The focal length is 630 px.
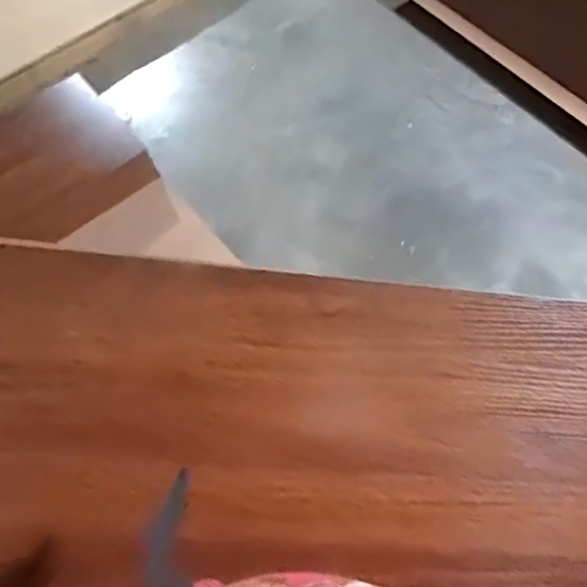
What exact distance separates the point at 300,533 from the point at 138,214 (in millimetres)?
1197

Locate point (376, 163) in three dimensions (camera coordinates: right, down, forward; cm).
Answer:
(24.6, -38.5, 181.6)

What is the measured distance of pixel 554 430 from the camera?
57.8cm

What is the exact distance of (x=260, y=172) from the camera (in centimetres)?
179.3

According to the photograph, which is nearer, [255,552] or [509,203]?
[255,552]

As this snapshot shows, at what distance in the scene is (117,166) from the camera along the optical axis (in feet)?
5.247

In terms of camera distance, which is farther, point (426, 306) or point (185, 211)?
point (185, 211)

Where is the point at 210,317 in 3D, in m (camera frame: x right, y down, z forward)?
(-0.066, 0.016, 0.552)

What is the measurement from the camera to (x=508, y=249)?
1642mm

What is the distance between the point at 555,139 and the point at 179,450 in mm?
1566

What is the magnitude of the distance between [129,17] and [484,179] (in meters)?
1.301

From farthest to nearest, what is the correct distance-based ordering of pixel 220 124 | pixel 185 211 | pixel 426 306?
pixel 220 124
pixel 185 211
pixel 426 306

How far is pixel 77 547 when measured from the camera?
58.5 centimetres

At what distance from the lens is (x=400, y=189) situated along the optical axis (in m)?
1.772

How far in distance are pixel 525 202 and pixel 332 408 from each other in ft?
4.276

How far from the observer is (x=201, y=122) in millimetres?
1958

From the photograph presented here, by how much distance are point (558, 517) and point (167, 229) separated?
1234 millimetres

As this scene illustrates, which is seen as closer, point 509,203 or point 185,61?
point 509,203

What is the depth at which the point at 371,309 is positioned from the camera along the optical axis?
55.7cm

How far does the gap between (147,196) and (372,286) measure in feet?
3.900

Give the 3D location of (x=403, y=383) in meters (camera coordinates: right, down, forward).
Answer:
(0.098, 0.076, 0.566)

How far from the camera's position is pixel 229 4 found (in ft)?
7.136

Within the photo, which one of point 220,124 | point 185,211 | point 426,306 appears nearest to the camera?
point 426,306
